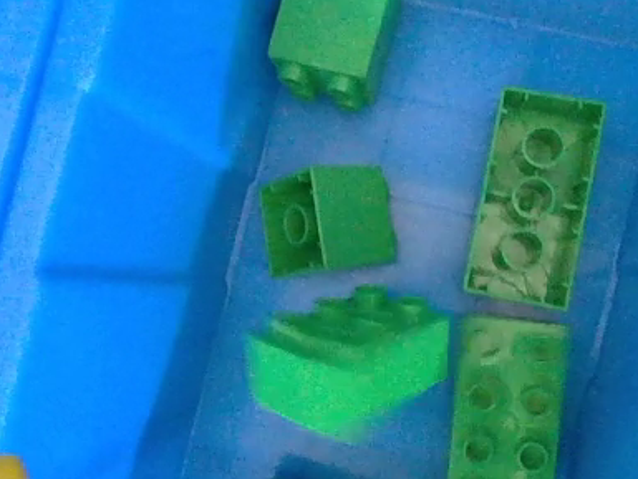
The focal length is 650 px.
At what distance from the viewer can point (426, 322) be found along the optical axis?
0.177 metres

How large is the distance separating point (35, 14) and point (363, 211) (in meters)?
0.109

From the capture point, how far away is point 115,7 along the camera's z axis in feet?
0.422

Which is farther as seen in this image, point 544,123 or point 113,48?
point 544,123

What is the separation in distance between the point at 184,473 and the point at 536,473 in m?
0.117

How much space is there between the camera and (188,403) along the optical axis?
21.5 centimetres

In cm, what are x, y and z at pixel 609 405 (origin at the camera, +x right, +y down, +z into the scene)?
(8.5, 4.9, 18.5)

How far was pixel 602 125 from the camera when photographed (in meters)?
0.189

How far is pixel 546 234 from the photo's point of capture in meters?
0.193

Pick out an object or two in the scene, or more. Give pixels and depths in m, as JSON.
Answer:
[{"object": "blurred green brick", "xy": [348, 358], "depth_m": 0.148}]

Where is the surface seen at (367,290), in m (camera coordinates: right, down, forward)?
(0.015, 0.016, 0.196)

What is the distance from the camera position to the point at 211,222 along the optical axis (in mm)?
202

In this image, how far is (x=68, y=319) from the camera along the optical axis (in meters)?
0.135

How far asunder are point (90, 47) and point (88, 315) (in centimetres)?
5.6

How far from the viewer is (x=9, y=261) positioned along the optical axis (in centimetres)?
12.4

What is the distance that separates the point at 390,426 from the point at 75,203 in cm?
13.2

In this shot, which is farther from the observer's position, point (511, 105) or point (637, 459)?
point (511, 105)

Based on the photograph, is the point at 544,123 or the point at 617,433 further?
the point at 544,123
